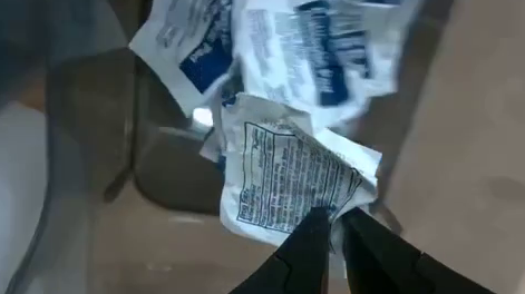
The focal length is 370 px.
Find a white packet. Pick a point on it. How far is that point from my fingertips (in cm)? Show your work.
Where the fingertips would meet: at (346, 230), depth ≈ 10.9 cm
White packet: at (294, 170), depth ≈ 10.8 cm
Forward = object depth − fingertip depth = 10.8 − 10.9 = -0.1 cm
Right of the fingertips ≈ -1.5 cm
Down from the fingertips ≈ -1.8 cm
Total distance = √(forward² + right² + down²) = √((-0.1)² + (-1.5)² + (-1.8)²) = 2.3 cm
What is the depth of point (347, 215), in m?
0.10
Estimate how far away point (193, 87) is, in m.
0.14
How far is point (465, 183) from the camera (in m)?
0.20
